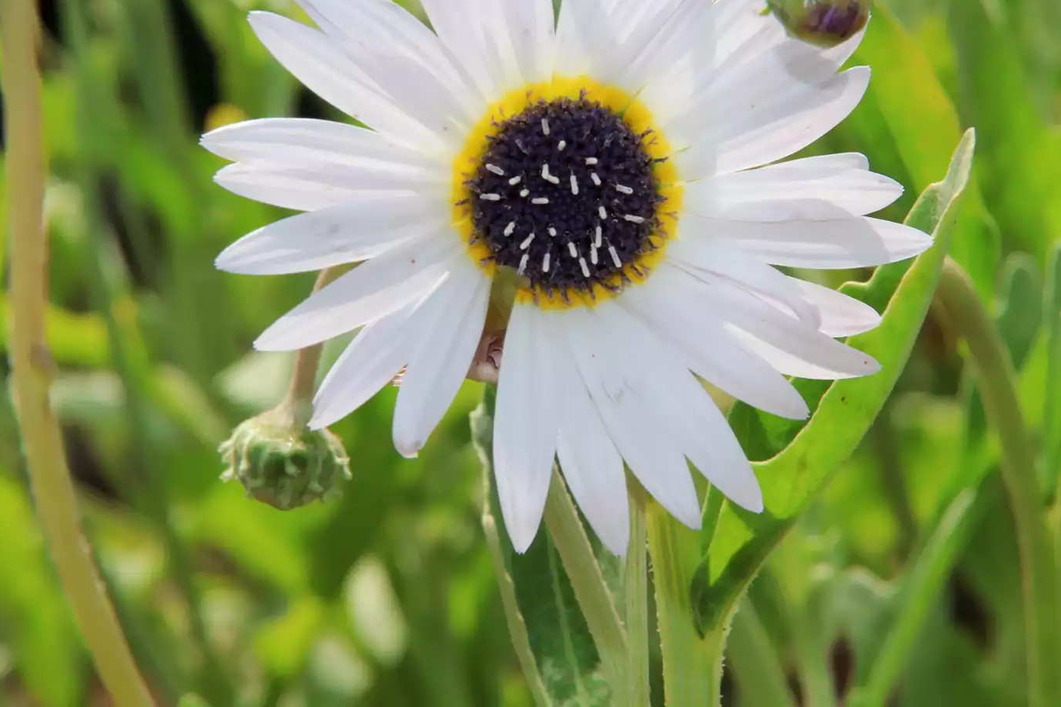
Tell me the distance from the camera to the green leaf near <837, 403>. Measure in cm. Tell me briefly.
Depth: 23.1 cm.

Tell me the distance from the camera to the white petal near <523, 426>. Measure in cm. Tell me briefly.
Depth: 21.9 cm.

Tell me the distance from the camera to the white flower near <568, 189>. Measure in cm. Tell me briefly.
Depth: 23.8 cm.

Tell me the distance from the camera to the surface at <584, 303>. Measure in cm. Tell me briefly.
Depth: 23.3 cm.

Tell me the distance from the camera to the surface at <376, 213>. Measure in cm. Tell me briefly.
Depth: 22.0 cm.

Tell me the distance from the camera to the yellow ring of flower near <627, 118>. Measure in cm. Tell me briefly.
Depth: 23.6 cm.

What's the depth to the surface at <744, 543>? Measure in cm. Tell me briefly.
23.5 cm or so.

